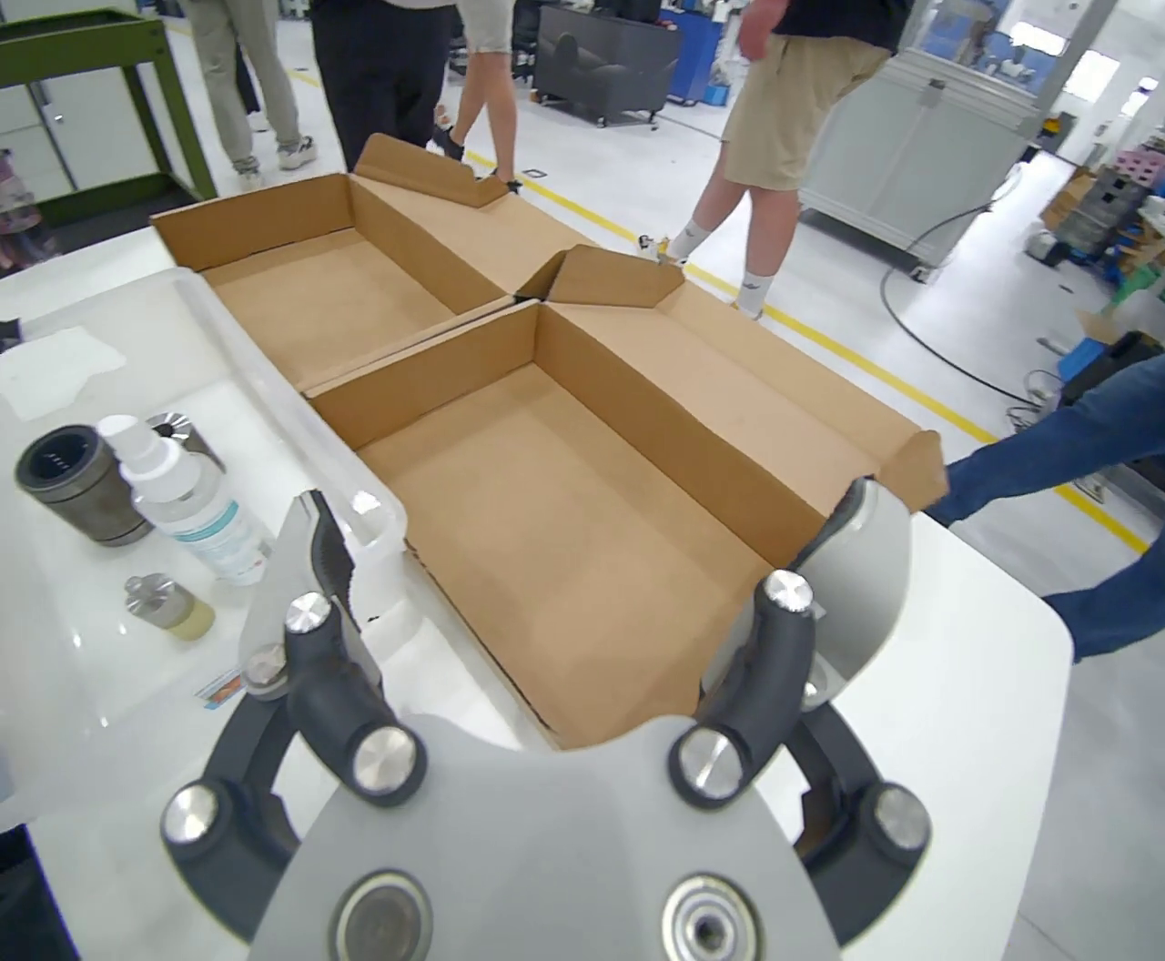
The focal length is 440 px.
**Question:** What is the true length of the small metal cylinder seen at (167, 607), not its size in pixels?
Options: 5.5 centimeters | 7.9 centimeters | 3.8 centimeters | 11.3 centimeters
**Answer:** 5.5 centimeters

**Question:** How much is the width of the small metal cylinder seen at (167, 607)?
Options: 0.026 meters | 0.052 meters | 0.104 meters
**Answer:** 0.026 meters

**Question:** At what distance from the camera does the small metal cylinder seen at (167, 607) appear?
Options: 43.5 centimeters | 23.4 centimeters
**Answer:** 23.4 centimeters

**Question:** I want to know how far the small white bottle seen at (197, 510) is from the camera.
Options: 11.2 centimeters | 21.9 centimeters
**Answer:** 21.9 centimeters

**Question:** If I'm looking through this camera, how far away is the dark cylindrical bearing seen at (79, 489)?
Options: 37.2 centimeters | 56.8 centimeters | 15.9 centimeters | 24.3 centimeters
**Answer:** 24.3 centimeters

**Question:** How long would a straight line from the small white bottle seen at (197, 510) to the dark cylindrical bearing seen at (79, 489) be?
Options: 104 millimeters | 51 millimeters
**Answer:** 104 millimeters

